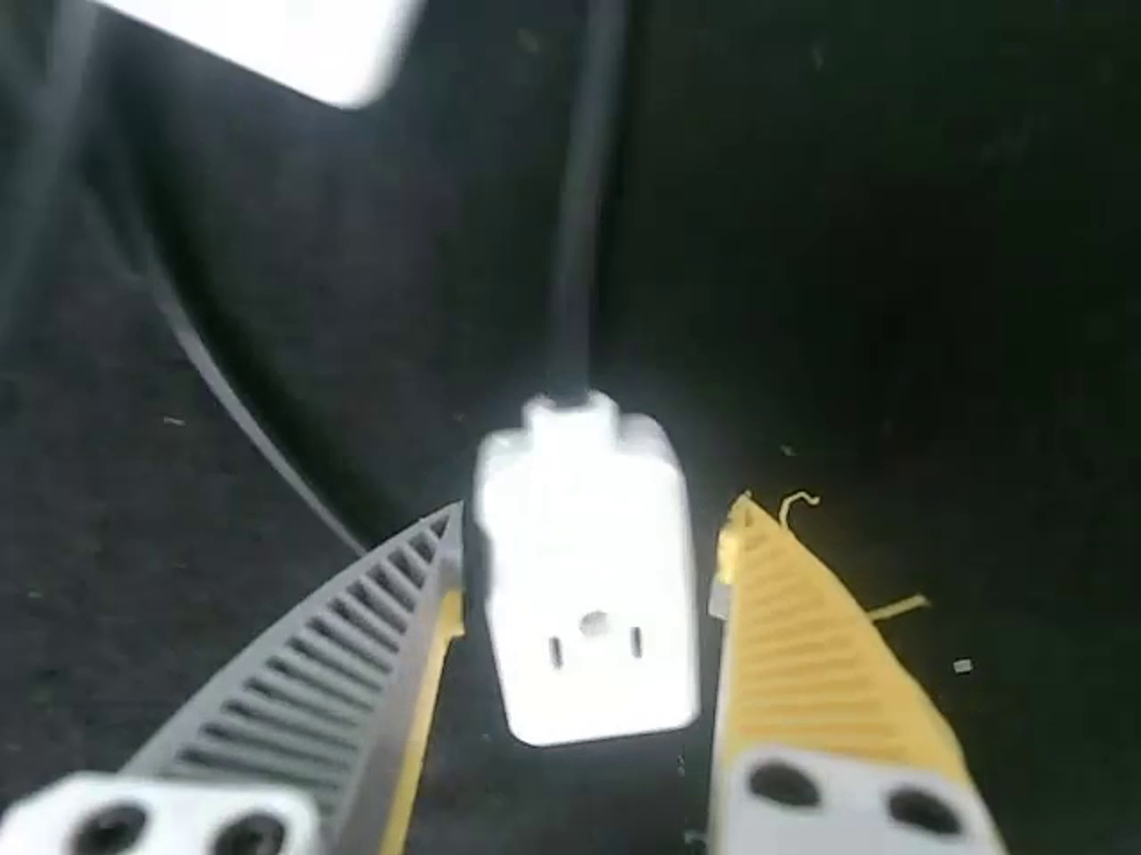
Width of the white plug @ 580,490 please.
2.7 cm

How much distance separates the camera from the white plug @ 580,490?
10.4 cm

